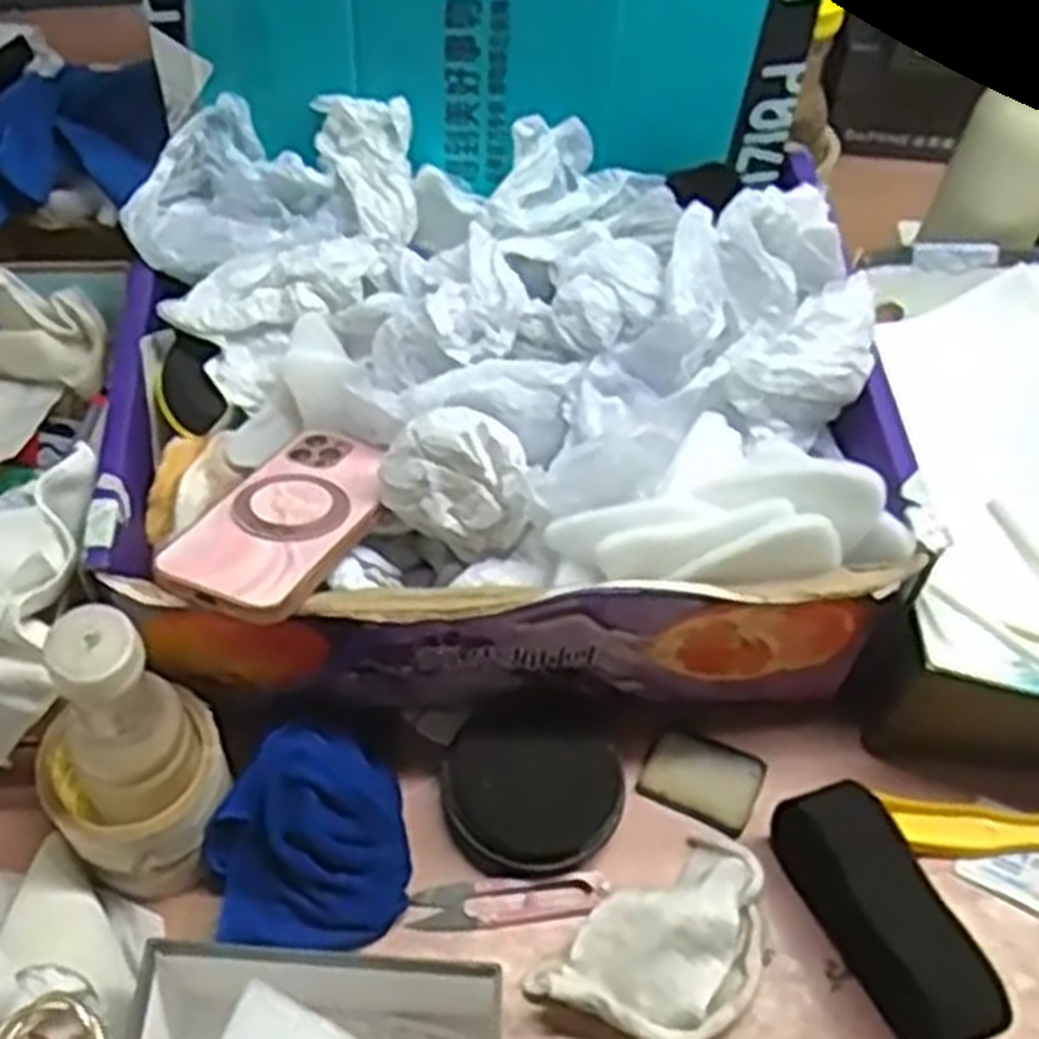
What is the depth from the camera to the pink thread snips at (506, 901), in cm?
61.5
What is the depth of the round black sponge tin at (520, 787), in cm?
62.5
